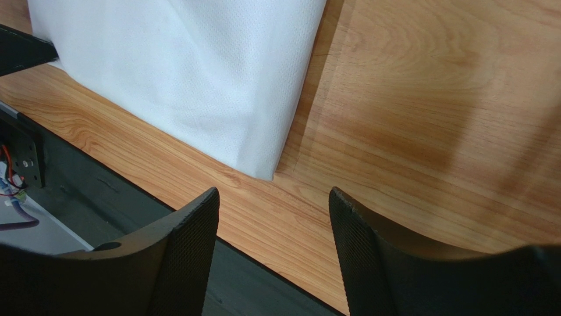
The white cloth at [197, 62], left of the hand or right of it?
Left.
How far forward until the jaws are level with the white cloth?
Approximately 85 millimetres.
